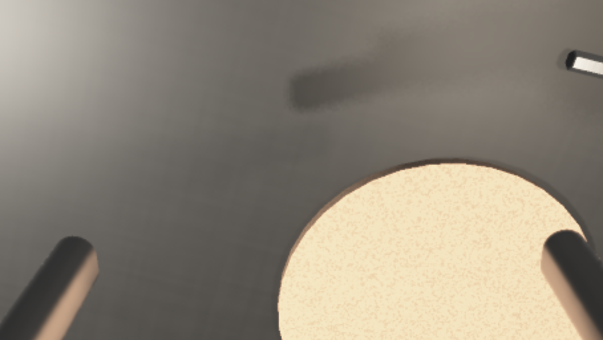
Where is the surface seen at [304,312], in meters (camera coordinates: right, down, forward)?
(0.001, 0.042, 0.192)

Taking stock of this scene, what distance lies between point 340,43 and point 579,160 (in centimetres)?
7.4

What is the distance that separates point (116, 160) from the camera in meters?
0.177

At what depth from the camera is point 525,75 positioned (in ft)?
0.557

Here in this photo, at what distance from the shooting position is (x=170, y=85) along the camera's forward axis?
0.169 m

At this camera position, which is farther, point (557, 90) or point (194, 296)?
point (194, 296)

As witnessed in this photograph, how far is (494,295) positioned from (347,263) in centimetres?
4.5

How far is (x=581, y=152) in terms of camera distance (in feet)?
0.586

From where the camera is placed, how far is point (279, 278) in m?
0.192

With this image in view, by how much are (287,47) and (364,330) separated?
8.6cm

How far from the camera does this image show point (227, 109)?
0.172 metres

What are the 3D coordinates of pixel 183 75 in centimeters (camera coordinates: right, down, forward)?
(-3.0, -2.4, 16.8)

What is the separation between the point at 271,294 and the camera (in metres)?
0.194

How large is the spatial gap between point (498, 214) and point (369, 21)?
0.064 metres

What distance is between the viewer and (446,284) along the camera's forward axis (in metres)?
0.189

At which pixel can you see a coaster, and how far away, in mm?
(428, 284), 189 mm
